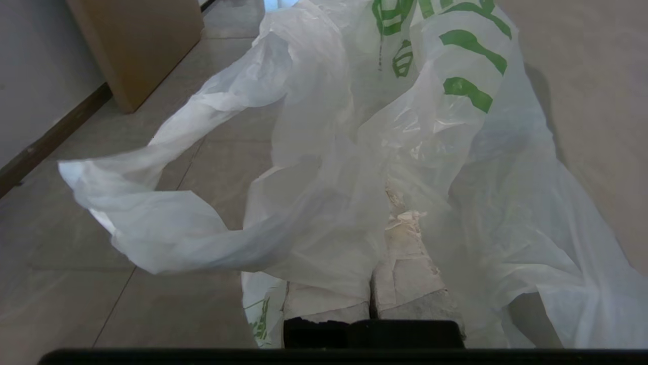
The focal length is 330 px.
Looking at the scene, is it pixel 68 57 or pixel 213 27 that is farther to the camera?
pixel 213 27

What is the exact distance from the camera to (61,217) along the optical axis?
1.040 meters

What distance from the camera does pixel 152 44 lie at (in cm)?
164.9

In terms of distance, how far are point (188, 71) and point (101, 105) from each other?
0.483 m

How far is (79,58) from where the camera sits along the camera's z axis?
4.757 feet

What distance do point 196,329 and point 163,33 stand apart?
5.287 feet

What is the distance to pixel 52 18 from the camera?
4.304ft

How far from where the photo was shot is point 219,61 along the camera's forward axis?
6.370 feet

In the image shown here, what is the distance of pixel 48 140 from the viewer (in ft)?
4.212

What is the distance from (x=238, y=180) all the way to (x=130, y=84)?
2.593 ft

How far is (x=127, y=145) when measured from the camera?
1.275m

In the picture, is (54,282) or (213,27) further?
(213,27)

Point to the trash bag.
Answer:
[354,151]

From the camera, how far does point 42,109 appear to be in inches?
49.94

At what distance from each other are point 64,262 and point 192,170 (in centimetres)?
46.6

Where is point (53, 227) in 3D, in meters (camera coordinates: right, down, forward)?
(-0.841, 0.136, 1.008)

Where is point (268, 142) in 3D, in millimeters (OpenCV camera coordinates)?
(-231, -165, 1322)

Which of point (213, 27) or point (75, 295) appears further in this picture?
point (213, 27)
